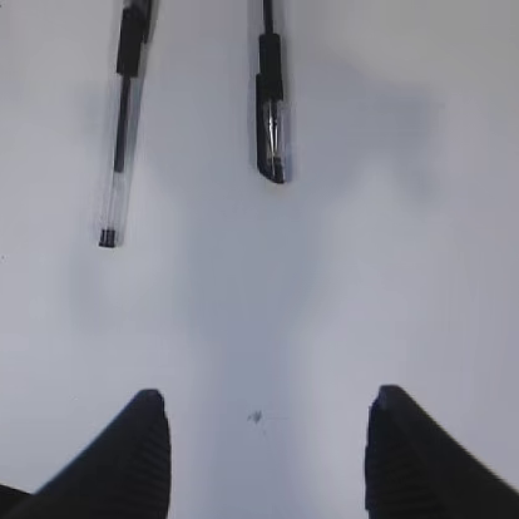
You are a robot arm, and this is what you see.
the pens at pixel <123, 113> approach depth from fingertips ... 21 cm.
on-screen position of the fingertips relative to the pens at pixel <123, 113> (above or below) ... Below.
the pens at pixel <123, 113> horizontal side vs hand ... Left.
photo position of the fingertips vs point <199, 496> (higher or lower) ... Higher.
